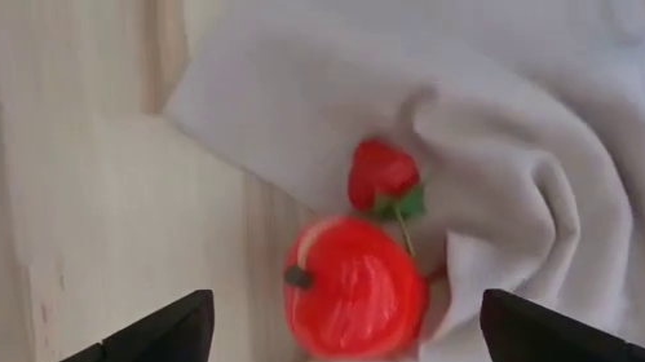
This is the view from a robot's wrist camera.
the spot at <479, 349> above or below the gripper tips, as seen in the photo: below
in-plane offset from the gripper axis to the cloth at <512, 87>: 7.1 centimeters right; 5.2 centimeters up
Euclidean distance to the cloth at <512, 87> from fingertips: 12.3 centimeters
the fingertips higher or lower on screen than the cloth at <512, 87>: lower
